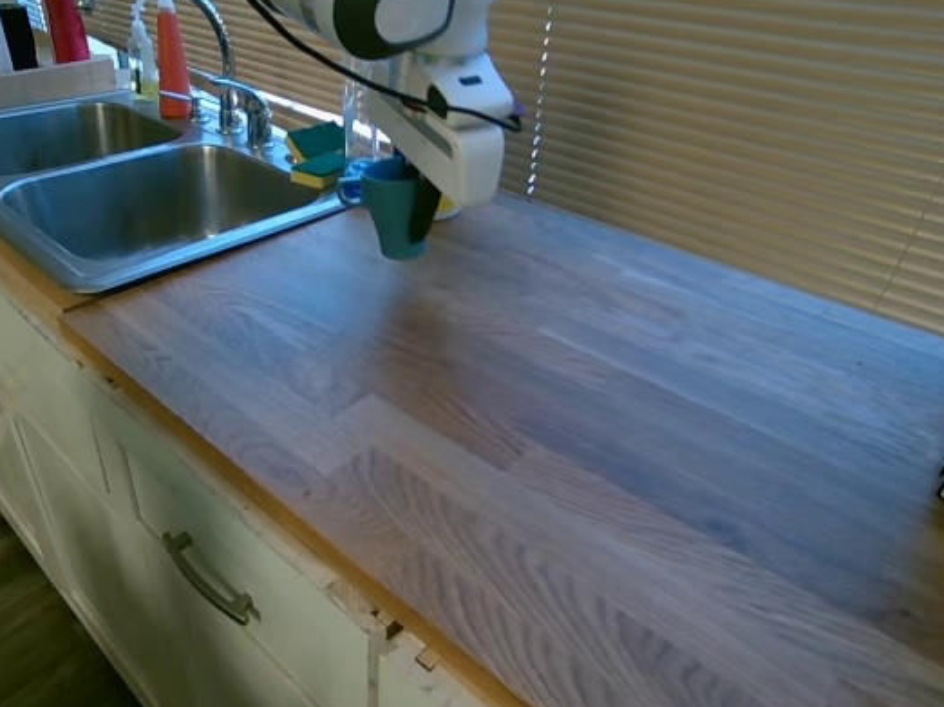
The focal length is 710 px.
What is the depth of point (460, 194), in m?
0.64
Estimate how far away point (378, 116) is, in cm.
75.0
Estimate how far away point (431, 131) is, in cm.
66.4
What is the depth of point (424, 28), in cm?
54.6
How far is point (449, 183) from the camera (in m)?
0.65
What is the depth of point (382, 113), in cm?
74.0
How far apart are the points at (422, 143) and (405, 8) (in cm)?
16.7
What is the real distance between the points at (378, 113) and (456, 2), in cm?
20.5
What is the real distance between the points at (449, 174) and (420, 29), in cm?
14.1
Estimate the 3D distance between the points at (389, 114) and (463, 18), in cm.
15.7
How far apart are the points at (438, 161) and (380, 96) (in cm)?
12.4
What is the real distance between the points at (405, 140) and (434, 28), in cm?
16.5
